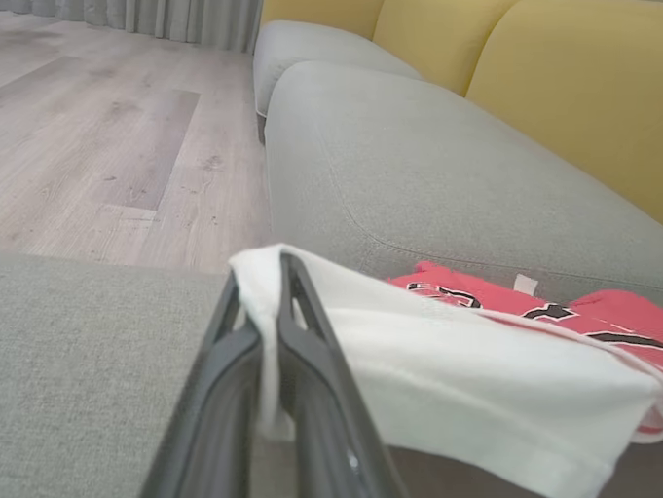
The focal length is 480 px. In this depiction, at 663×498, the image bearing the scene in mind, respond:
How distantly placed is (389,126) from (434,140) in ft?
0.28

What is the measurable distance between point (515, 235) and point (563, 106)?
2.247ft

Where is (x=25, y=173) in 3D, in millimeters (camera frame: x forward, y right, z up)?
(1110, -777, 191)

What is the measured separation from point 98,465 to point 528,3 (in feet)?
5.19

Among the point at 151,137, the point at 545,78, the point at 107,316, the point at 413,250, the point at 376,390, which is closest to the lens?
the point at 376,390

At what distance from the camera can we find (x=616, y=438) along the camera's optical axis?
5.57 inches

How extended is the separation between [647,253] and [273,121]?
877 millimetres

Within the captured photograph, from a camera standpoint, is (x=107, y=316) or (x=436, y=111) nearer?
(x=107, y=316)

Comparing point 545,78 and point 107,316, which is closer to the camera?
point 107,316

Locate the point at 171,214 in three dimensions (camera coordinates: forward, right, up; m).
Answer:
(1.116, -0.388, 0.083)

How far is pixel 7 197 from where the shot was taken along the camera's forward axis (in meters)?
1.00

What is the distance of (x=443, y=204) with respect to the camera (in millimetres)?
610

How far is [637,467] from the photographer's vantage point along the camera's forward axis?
26.4 centimetres

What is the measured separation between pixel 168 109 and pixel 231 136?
0.33m

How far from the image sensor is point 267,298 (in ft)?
0.29

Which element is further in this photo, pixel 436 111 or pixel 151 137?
pixel 151 137

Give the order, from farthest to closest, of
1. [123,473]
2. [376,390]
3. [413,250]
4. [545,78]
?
1. [545,78]
2. [413,250]
3. [123,473]
4. [376,390]

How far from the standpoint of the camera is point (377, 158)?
0.70 meters

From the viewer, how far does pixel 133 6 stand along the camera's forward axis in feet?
9.99

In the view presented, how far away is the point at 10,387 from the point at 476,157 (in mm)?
718

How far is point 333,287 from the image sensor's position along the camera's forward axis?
124 millimetres

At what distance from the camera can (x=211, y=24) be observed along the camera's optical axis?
10.516 ft

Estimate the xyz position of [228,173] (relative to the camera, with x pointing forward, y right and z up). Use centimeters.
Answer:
(141.6, -31.5, 22.9)
